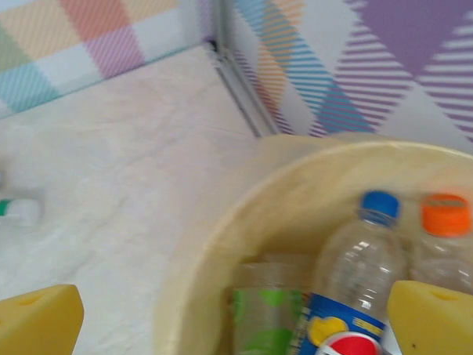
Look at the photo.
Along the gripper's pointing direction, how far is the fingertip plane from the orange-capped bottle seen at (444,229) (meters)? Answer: 0.109 meters
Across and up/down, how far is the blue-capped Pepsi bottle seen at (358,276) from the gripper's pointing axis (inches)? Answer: right by 3.7 inches and down by 3.5 inches
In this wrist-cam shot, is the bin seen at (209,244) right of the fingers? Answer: no
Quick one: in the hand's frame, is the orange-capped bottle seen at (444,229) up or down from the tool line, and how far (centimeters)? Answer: down by 5.0 centimeters
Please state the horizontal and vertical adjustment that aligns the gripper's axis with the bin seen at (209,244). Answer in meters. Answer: left by 0.012 meters and down by 0.033 meters
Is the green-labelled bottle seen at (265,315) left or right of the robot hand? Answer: right
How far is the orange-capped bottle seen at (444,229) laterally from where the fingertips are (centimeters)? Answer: right by 14.8 centimeters
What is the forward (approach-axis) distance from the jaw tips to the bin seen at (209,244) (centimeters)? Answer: 6.9 centimeters
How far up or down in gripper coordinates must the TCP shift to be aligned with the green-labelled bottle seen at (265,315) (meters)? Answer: down by 0.148 meters
